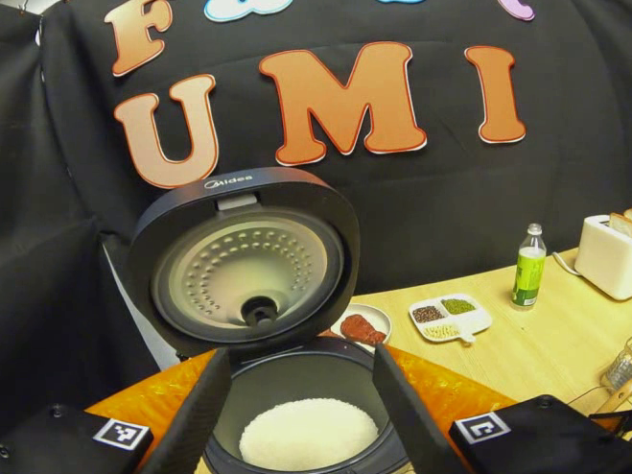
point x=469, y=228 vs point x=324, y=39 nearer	point x=324, y=39
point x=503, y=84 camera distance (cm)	59.1
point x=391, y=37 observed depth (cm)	57.8
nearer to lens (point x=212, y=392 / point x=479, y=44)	point x=212, y=392
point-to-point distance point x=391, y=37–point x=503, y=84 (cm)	31.7
